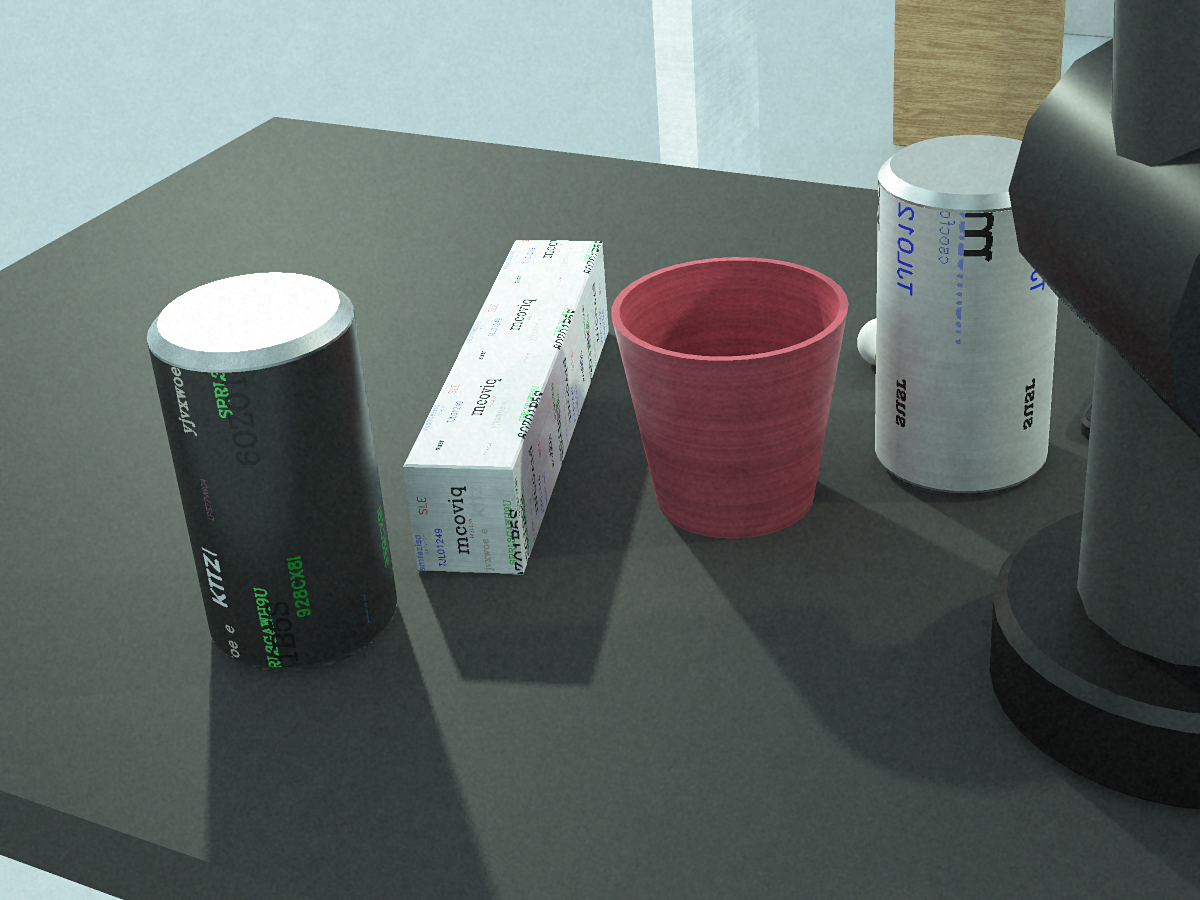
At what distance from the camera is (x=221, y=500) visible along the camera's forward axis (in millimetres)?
572

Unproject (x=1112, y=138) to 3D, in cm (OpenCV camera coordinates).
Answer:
(13.8, -8.4, 48.0)

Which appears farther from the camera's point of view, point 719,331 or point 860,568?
point 719,331

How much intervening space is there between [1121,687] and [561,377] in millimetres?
272

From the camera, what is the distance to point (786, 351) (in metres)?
0.612

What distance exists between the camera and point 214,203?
0.986 metres

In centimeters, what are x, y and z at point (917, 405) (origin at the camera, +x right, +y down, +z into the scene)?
(11.7, -1.6, 66.0)

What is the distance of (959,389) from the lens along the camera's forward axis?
64.8 centimetres

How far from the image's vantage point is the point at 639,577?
643mm

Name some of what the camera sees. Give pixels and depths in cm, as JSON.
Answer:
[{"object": "cup", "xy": [732, 410], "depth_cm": 62.3}]

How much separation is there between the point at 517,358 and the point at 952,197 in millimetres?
182

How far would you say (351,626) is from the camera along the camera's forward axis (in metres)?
0.603

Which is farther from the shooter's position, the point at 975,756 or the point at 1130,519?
the point at 975,756

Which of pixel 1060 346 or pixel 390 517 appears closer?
pixel 390 517

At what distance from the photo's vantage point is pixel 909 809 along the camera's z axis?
529mm

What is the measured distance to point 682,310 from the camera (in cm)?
68.4

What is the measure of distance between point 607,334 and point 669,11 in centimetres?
101.5

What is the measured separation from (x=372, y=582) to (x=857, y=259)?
0.357 m
